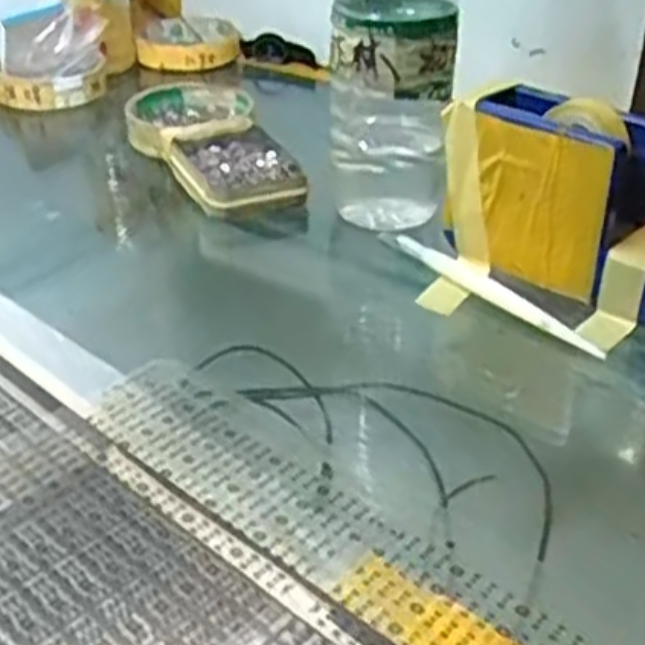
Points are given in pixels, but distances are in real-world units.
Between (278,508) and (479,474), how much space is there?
0.298 metres

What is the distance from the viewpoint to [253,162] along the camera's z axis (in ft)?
1.907

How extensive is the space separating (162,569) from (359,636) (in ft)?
0.221

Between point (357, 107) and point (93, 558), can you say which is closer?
point (93, 558)

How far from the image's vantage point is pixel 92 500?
1.078 feet

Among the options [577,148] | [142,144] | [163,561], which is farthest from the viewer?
[142,144]

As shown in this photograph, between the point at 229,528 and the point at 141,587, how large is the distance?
0.118ft

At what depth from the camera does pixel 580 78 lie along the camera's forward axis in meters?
0.638

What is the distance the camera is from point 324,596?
0.289m

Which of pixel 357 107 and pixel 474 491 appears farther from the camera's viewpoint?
pixel 474 491

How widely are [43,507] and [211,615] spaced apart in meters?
0.079

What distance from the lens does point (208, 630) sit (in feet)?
0.917

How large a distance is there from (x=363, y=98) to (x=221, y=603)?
28.6 centimetres

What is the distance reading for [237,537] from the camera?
1.023ft

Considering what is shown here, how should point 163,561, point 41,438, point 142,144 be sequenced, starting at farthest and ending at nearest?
1. point 142,144
2. point 41,438
3. point 163,561

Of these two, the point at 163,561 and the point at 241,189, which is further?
the point at 241,189

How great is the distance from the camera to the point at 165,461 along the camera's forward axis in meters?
0.347

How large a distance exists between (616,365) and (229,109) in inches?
13.03

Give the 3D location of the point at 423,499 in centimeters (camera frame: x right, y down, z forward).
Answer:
(6.3, 11.0, 58.5)

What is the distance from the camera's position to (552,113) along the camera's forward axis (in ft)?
1.433

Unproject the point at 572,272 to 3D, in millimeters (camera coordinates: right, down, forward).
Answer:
(119, -24, 447)

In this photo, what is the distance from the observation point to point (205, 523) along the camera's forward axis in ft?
1.042

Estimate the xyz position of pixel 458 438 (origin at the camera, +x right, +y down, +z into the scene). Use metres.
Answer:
(0.090, 0.077, 0.623)
